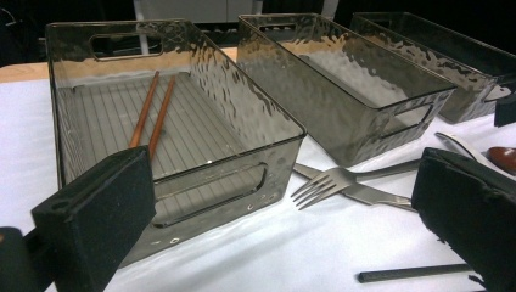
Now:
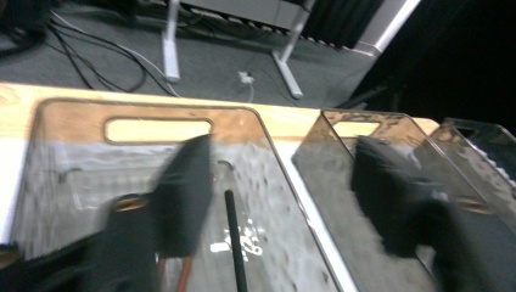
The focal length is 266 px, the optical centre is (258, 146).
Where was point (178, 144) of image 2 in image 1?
[145, 58]
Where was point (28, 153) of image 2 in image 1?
[48, 41]
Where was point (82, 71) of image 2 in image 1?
hidden
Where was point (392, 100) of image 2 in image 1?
hidden
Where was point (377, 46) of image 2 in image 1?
hidden
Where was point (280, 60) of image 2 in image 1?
hidden
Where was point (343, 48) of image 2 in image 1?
hidden
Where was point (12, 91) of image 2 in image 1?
[29, 67]
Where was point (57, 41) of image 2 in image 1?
hidden
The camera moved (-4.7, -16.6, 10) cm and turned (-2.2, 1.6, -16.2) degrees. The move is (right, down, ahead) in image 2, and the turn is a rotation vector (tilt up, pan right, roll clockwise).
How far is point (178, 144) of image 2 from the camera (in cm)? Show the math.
Match in image 1: (145, 58)
Lens distortion: small
With the camera's turn undone = (145, 58) rotated by (2.2, -1.6, 16.2) degrees = (166, 16)
Parallax in y = 16 - 144 = -128 px
Pixels from centre = 16 - 146 = -130 px
Depth = (focal length * move down - pixels from centre * move ahead) / parallax = (266 * (-16.6) - (-130) * 10) / (-128) = (-4415.6 - (-1300)) / (-128) = -3115.6 / (-128) = 24.3 cm
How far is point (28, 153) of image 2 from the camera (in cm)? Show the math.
Match in image 1: (48, 41)
Lens distortion: small
With the camera's turn undone = (48, 41) rotated by (2.2, -1.6, 16.2) degrees = (72, -32)
Parallax in y = -32 - 153 = -185 px
Pixels from centre = -32 - 146 = -178 px
Depth = (focal length * move down - pixels from centre * move ahead) / parallax = (266 * (-16.6) - (-178) * 10) / (-185) = (-4415.6 - (-1780)) / (-185) = -2635.6 / (-185) = 14.2 cm
